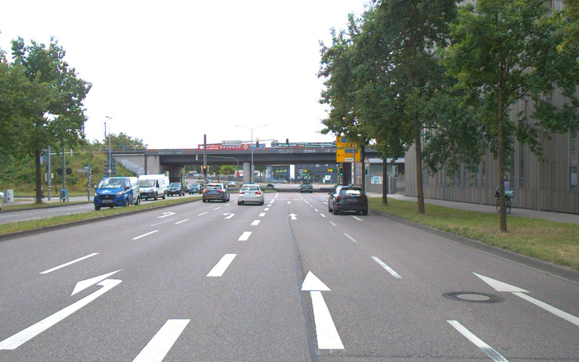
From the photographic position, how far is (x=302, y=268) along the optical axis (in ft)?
34.4

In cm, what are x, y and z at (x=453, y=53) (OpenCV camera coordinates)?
(450, -333, 1556)

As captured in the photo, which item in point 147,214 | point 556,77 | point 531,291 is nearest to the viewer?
point 531,291

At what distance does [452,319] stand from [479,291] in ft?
6.87

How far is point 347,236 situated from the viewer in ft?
55.6

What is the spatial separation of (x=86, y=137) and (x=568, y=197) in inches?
1433

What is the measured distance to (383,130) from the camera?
28.2 meters

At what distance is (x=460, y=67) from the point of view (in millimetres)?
16142

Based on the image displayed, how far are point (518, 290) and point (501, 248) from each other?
482 centimetres

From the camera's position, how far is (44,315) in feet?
21.4

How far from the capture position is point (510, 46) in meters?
15.5

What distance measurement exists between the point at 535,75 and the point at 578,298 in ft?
37.4

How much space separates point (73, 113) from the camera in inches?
1844

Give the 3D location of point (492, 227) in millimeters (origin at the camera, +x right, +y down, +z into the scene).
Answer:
(6297, 1376, 17541)

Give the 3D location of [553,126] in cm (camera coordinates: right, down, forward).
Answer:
(734, -144, 1573)

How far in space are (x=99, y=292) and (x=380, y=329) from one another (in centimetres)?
409

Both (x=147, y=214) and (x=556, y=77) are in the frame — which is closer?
(x=556, y=77)

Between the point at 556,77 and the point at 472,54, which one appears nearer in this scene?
the point at 472,54

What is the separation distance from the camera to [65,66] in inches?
1773

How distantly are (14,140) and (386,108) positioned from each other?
27.3 meters

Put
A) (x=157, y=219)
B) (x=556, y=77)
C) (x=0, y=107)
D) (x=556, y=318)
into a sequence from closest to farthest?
1. (x=556, y=318)
2. (x=556, y=77)
3. (x=157, y=219)
4. (x=0, y=107)

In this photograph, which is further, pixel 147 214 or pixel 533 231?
pixel 147 214

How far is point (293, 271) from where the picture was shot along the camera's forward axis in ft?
32.9
